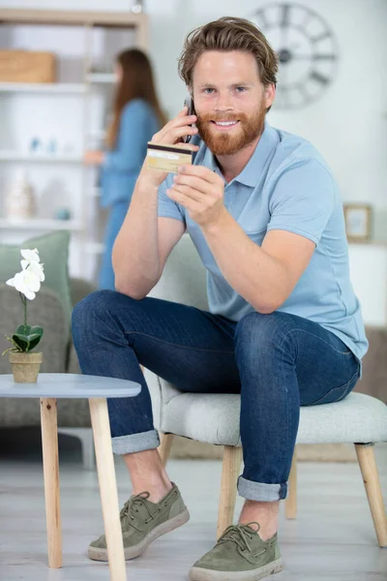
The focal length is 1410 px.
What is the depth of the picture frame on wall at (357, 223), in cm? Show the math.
Opposite edges: (358, 203), (358, 242)
Real size ≈ 24.8 cm
Apparent size = 242 - 203 = 39 px
Distance = focal length * real size / apparent size = 1410 * 24.8 / 39 = 896.6 cm
